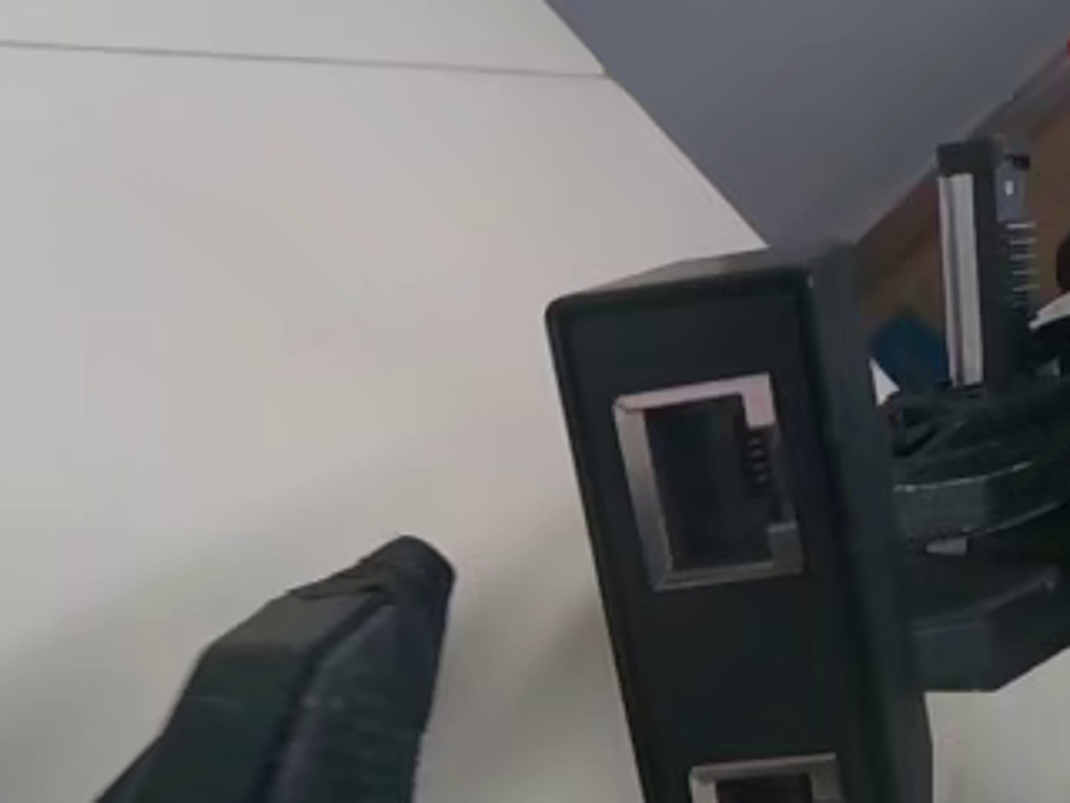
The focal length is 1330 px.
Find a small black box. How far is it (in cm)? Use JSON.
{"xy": [710, 376], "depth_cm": 10.7}
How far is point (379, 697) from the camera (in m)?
0.095
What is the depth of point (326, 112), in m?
0.420
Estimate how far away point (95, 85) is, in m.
0.334
